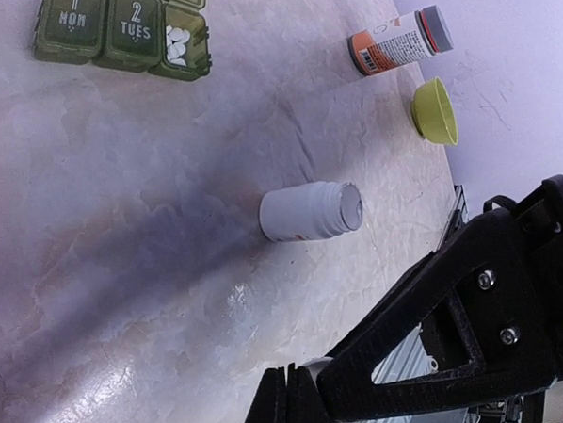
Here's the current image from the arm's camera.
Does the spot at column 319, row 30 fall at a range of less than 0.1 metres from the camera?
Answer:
No
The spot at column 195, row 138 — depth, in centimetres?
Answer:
17.1 centimetres
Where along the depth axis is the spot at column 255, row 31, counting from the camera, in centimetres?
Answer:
22.0 centimetres
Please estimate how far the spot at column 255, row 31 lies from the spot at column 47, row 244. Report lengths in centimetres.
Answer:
19.7 centimetres
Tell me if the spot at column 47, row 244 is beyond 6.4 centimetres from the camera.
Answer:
Yes
